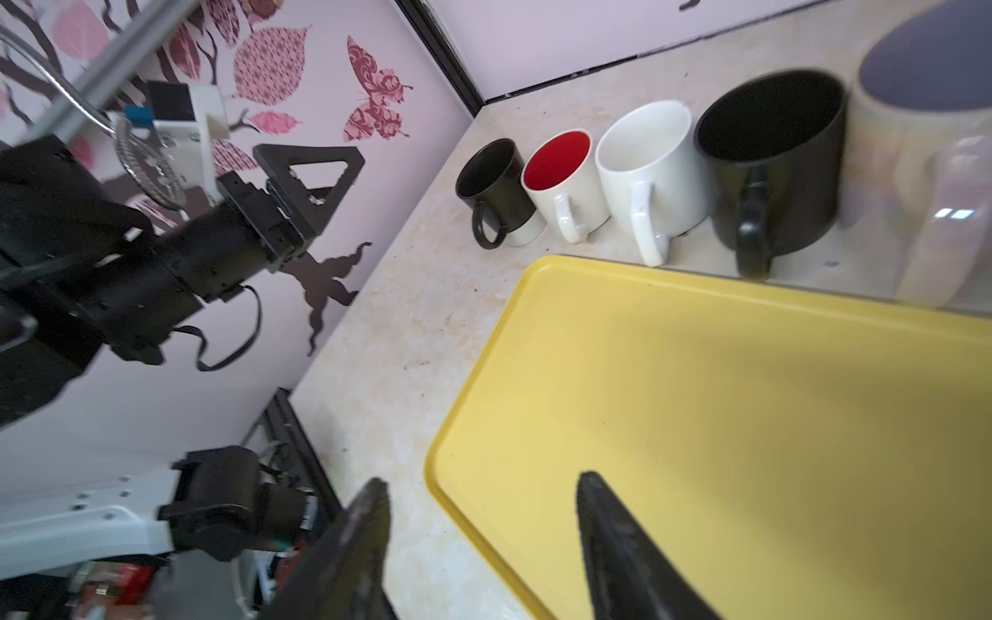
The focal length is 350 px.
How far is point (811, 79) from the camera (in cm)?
22.7
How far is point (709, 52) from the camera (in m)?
0.436
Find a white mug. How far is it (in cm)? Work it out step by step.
Position in the image: (656, 177)
Opposite edges: (633, 110), (676, 235)
Size in the image = sqrt((676 - 633)^2 + (235 - 110)^2) = 132 px
Real size: about 11.7 cm
Distance = focal length * real size / size in the image = 350 * 11.7 / 132 = 31.0 cm
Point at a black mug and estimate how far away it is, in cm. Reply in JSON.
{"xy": [770, 132], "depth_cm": 26.4}
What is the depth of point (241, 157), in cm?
58.8
